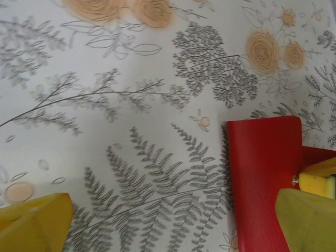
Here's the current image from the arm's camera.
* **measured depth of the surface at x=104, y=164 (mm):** 129
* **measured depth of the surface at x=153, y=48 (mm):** 146
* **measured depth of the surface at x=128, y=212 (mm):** 132
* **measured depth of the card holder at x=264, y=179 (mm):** 157
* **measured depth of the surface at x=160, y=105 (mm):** 145
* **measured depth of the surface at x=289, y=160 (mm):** 168
